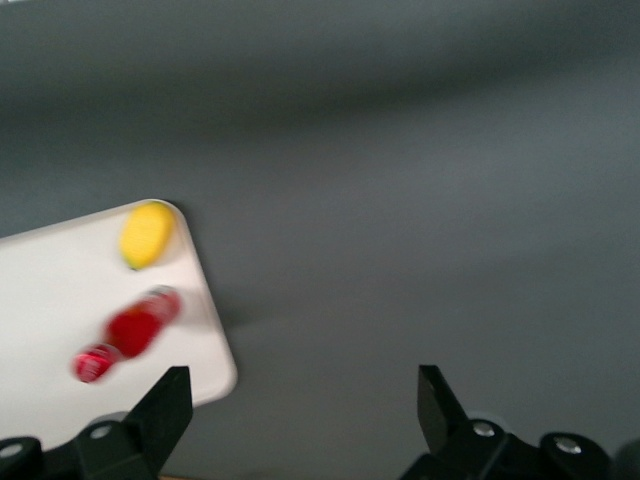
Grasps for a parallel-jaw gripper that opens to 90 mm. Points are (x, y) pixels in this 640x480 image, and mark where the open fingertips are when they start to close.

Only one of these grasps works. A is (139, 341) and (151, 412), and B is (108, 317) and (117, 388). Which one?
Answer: B

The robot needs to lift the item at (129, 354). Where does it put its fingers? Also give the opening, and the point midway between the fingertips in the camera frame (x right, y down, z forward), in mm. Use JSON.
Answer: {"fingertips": [[93, 327], [134, 364]], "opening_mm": 49, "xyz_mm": [-187, 94, 340]}

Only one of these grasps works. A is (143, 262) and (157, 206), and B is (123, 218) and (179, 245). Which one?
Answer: B

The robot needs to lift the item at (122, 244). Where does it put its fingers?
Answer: [[121, 225], [178, 246]]

